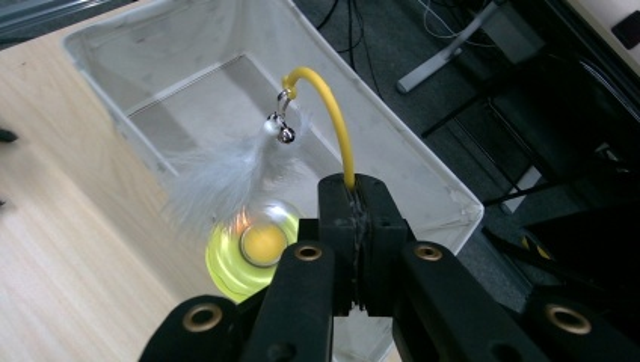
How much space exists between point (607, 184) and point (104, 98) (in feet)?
7.62

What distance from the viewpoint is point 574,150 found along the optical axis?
113.8 cm

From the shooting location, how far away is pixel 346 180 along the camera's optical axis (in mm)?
120

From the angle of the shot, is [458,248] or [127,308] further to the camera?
[127,308]

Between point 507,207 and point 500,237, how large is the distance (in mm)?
146

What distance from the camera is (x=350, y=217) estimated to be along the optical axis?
0.09m

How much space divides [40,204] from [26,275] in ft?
0.31

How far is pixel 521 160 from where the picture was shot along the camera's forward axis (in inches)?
64.19

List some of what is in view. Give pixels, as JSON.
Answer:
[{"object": "wire", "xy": [332, 106]}, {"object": "feather", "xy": [219, 181]}]

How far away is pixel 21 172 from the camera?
1.502ft

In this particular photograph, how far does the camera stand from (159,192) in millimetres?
503

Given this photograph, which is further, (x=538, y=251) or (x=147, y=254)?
(x=538, y=251)

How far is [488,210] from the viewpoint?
1490 millimetres

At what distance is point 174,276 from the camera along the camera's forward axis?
1.555 ft

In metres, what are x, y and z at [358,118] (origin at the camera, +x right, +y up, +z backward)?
(0.061, 0.097, -0.511)

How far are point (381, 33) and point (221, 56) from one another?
129.6cm

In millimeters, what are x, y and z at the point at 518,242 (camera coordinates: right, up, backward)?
(907, -280, -1486)
